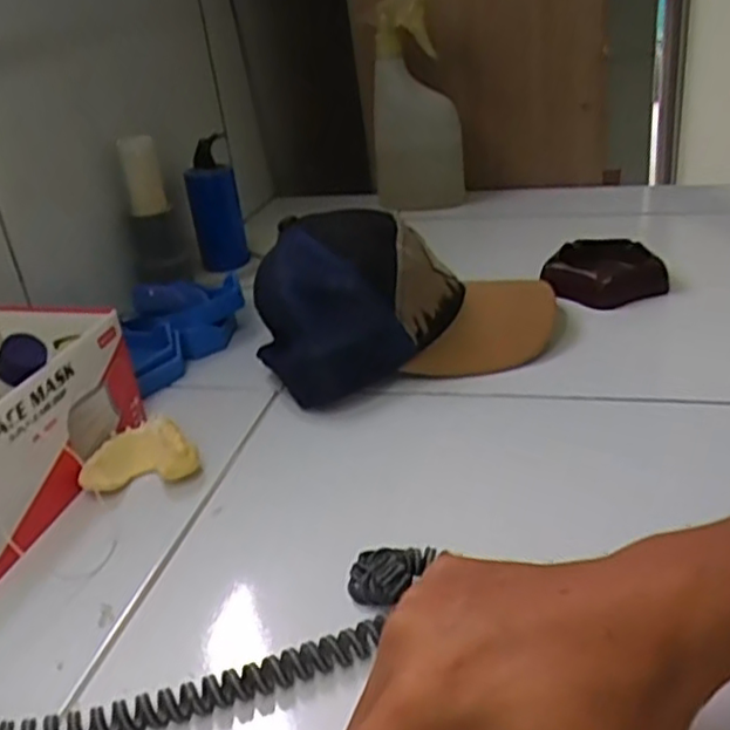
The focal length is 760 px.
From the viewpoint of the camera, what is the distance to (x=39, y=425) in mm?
435

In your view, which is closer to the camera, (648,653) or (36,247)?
(648,653)

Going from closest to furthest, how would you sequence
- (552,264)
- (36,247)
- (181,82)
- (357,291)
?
(357,291)
(552,264)
(36,247)
(181,82)

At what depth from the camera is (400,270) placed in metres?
0.556

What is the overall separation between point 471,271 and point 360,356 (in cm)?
48.6

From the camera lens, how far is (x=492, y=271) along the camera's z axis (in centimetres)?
98.3

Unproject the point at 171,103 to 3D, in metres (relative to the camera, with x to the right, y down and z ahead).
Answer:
(-0.218, -0.295, 0.866)

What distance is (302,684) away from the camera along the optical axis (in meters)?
0.333

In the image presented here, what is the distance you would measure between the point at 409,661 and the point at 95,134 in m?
0.581

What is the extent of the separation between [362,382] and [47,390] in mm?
208

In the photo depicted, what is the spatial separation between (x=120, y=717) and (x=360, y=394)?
27.9 centimetres

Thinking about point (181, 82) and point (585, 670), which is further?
point (181, 82)

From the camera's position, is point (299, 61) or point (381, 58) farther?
point (299, 61)

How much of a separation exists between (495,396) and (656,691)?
0.313 metres

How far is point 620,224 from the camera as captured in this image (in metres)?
0.881

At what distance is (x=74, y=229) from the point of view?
0.712 meters

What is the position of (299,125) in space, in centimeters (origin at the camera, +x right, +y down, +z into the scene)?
(-8.9, -32.6, 104.4)

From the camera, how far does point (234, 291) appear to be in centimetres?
64.4

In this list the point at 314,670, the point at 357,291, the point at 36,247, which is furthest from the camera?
the point at 36,247

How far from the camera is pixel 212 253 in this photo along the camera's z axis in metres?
0.800

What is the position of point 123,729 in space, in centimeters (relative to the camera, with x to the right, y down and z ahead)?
(-9.9, 15.0, 31.5)

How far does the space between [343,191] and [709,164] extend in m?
0.473

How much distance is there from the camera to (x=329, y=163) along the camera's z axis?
41.32 inches
